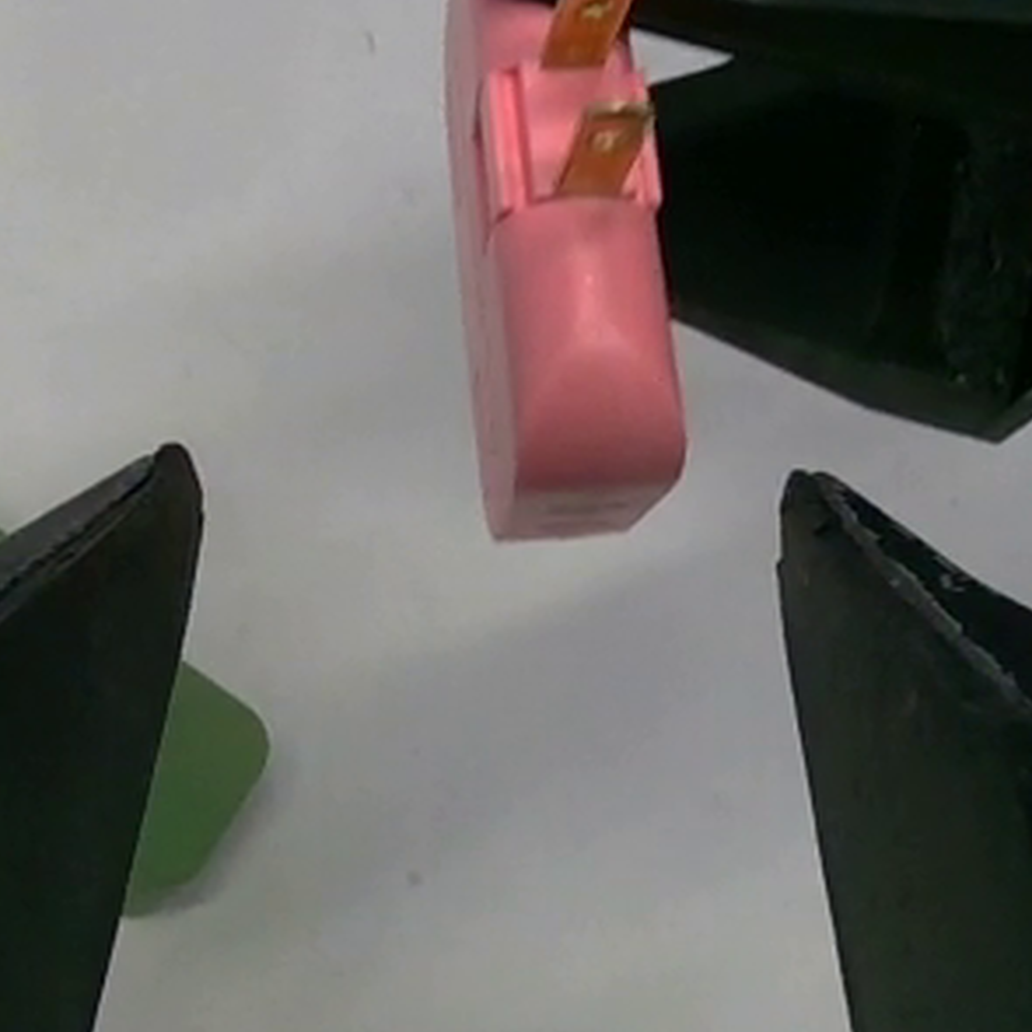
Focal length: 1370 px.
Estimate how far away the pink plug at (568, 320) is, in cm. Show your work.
Real size: about 5.2 cm
Edge pixels: (539, 5), (589, 534)
Size in pixels = sqrt((589 - 539)^2 + (534 - 5)^2) = 531 px
Depth = focal length * real size / size in pixels = 1370 * 5.2 / 531 = 13.4 cm
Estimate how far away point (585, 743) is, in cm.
38.8
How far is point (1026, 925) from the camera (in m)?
0.074
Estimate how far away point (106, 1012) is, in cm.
29.3
